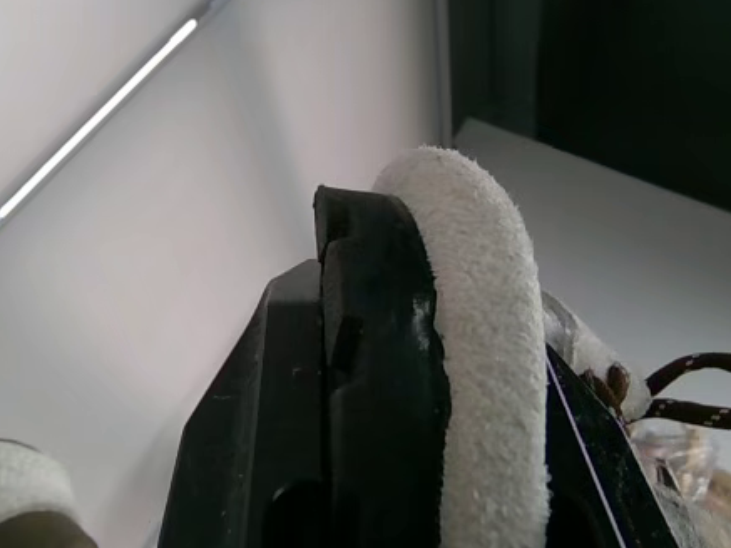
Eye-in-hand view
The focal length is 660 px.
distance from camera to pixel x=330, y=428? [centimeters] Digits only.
6.1
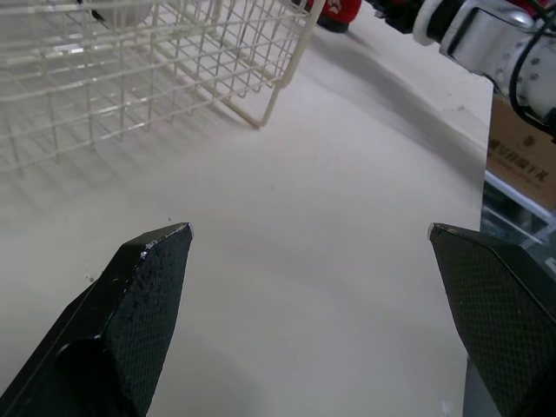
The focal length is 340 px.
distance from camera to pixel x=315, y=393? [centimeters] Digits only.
13.9
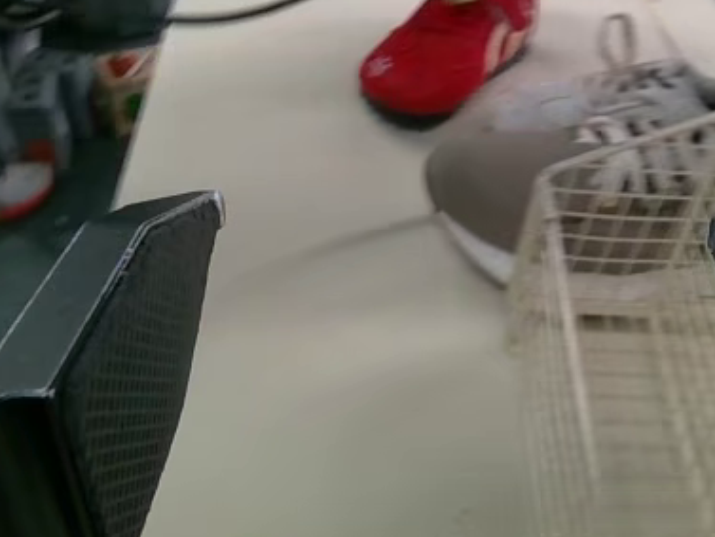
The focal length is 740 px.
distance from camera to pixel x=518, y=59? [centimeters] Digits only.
49.7
